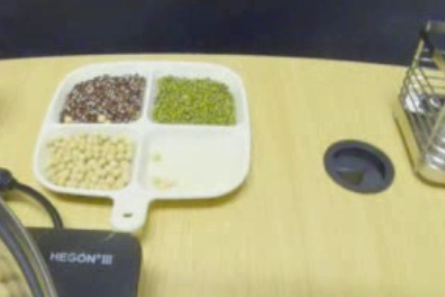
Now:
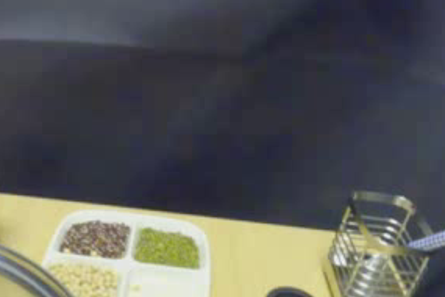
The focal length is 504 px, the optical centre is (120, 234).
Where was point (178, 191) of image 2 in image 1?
[203, 26]
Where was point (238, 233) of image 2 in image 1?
[282, 73]
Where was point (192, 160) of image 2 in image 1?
out of view
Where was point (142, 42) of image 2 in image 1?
out of view
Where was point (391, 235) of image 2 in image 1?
out of view
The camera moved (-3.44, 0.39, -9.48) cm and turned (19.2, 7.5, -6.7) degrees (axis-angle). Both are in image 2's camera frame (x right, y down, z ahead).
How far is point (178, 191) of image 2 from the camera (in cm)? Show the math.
In image 1: (203, 26)
Lens distortion: too large to triangulate
Estimated depth: about 68.8 cm
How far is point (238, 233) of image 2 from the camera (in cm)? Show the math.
In image 1: (282, 73)
Lens distortion: too large to triangulate
Estimated depth: about 54.5 cm
